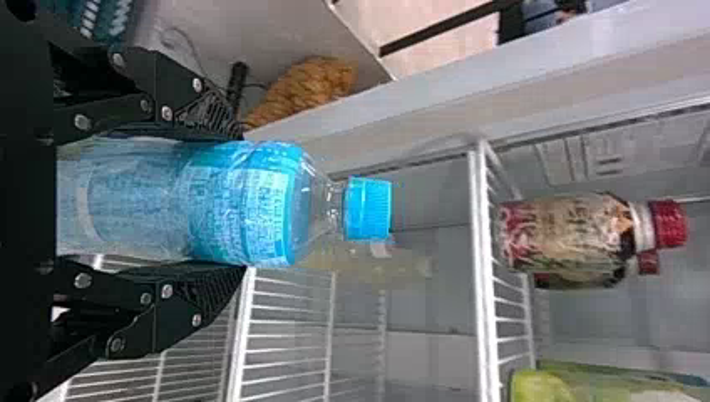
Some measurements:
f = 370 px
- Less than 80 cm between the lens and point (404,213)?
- Yes.
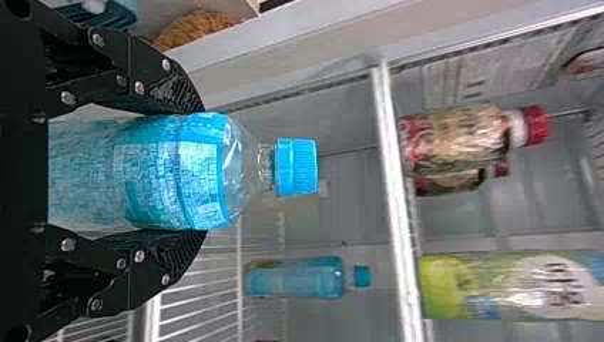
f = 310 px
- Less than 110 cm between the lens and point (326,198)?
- Yes.
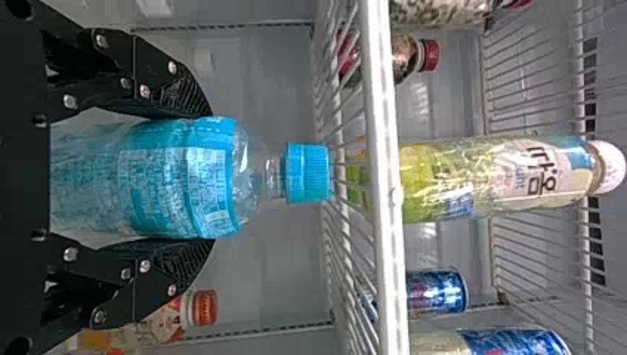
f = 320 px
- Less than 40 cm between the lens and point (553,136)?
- Yes.
